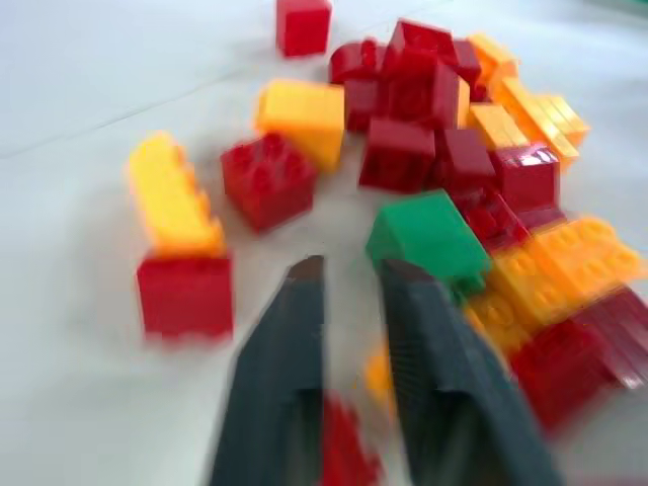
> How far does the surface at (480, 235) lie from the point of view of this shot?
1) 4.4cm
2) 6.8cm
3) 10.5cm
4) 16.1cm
4
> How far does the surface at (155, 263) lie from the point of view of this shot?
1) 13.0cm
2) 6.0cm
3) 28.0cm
1
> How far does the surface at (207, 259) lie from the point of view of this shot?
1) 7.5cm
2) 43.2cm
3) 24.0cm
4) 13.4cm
4
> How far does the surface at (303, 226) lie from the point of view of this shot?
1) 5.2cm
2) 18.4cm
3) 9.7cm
2
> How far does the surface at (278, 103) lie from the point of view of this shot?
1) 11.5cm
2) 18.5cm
2
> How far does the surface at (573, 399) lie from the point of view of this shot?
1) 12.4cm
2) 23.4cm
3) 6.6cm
1
